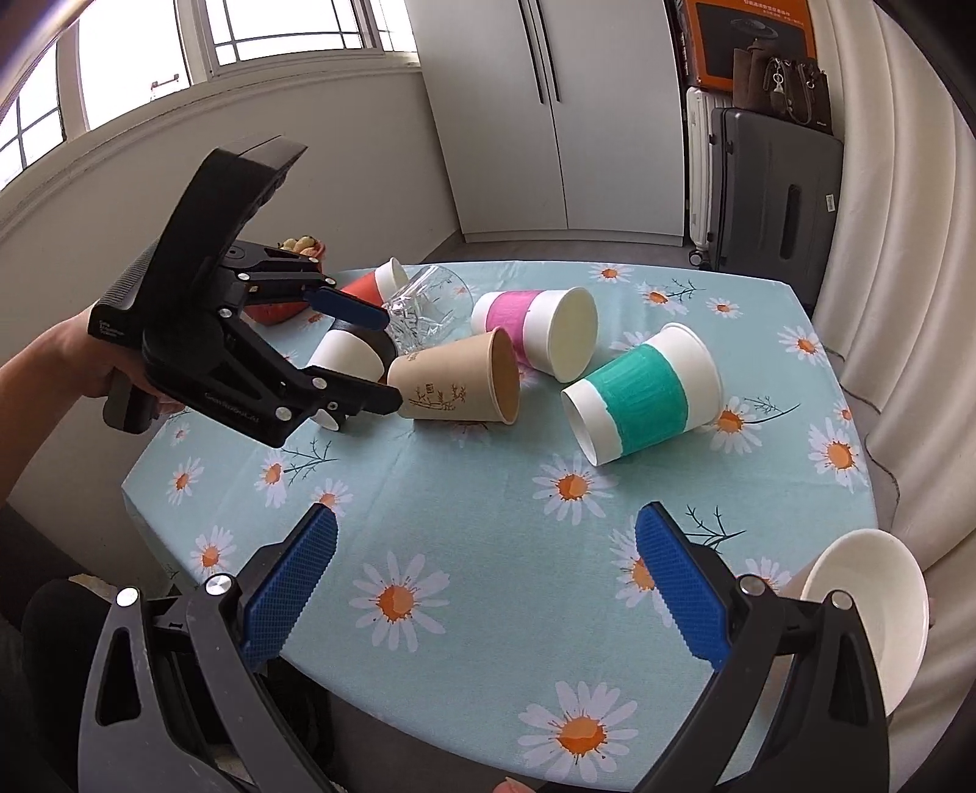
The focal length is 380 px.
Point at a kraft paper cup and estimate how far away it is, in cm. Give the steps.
Position in the image: (459, 386)
Edge pixels: (445, 344), (465, 422)
Span in the image = √((465 - 445)² + (422 - 344)²) = 81 px
Actual span ≈ 5.8 cm
Distance from the camera = focal length × actual span / span in the image = 380 × 5.8 / 81 = 27.2 cm
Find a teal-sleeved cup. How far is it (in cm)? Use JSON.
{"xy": [645, 394], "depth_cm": 20.6}
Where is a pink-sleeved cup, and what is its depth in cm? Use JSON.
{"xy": [537, 333], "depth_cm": 26.9}
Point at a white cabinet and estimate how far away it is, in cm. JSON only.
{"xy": [549, 110], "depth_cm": 110.1}
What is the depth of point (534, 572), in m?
0.203
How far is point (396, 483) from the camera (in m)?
0.269
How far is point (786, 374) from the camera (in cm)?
25.7
